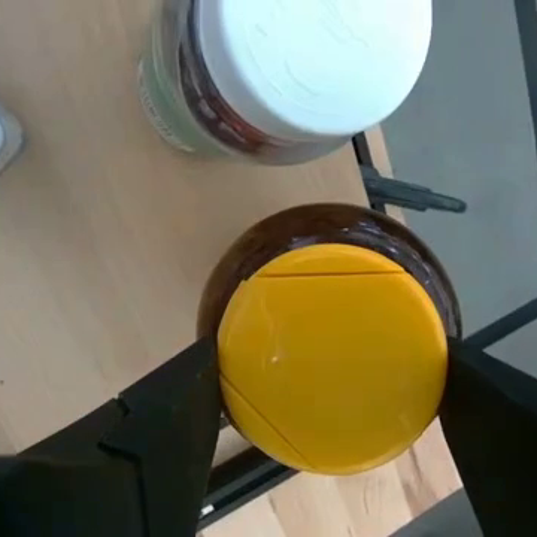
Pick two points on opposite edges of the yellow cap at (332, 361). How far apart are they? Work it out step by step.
True size ≈ 4.7 cm
Edges: (332, 245), (332, 473)
Size in the image = 473 - 245 = 228 px
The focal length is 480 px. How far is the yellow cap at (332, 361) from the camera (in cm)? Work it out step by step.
Depth = focal length · true size / size in the image = 480 · 4.7 / 228 = 9.9 cm
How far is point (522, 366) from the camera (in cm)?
164.7
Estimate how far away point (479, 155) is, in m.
1.38
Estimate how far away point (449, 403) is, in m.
0.10
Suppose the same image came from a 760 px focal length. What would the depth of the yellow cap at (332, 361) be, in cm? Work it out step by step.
Depth = focal length · true size / size in the image = 760 · 4.7 / 228 = 15.7 cm
